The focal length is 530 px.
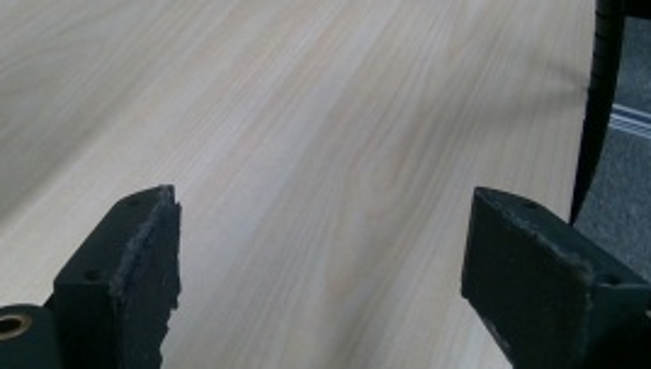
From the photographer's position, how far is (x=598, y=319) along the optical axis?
2.88 inches

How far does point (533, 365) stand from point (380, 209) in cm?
12.5

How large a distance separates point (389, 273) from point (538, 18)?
0.654 feet

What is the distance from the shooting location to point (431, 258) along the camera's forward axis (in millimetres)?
195

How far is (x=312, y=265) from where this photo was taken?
0.188m

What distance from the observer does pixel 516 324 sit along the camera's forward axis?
3.53 inches

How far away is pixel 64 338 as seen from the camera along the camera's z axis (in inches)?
2.67

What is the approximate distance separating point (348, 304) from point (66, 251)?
0.334 ft

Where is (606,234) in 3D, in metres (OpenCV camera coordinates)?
(0.520, 0.094, 1.031)

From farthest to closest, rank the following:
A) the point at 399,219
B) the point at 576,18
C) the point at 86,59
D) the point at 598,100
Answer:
the point at 576,18 → the point at 598,100 → the point at 86,59 → the point at 399,219

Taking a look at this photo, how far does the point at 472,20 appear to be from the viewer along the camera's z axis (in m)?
0.304

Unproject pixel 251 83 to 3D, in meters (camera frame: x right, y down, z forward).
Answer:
(-0.036, -0.048, 0.251)

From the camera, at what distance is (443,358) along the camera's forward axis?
17.0 centimetres

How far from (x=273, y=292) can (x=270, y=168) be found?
5.7 cm

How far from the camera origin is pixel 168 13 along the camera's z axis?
286 mm

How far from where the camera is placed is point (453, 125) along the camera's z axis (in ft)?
0.801

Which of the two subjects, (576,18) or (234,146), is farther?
(576,18)

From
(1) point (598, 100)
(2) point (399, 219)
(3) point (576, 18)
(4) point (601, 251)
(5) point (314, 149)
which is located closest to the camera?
(4) point (601, 251)

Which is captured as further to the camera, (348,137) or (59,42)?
(59,42)

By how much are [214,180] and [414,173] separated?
8.2 centimetres

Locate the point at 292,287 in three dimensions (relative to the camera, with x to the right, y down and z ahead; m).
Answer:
(-0.012, 0.036, 0.181)

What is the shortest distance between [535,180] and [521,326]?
0.493 feet

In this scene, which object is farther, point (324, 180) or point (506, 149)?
point (506, 149)
